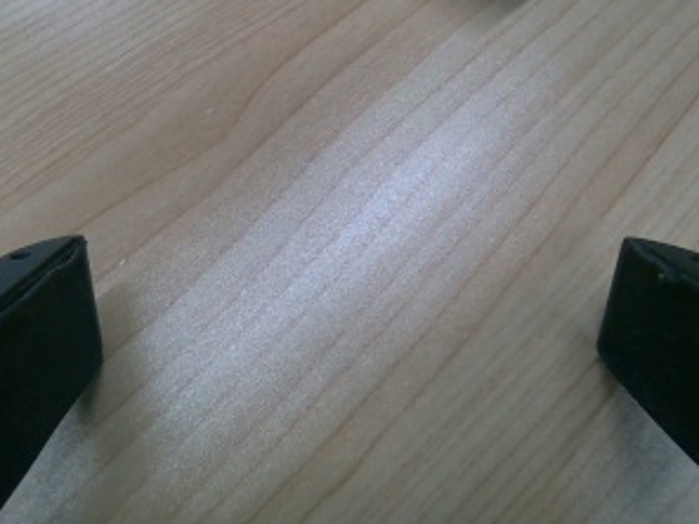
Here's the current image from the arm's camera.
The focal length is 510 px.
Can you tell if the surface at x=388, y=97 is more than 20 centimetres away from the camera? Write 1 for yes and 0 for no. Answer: 0
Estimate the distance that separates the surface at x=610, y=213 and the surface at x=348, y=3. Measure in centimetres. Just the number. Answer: 8.0
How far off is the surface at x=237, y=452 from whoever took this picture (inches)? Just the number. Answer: 3.5
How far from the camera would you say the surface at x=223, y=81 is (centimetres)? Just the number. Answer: 11.7
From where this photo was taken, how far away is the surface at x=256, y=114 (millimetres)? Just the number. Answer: 115
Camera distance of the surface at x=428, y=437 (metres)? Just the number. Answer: 0.092
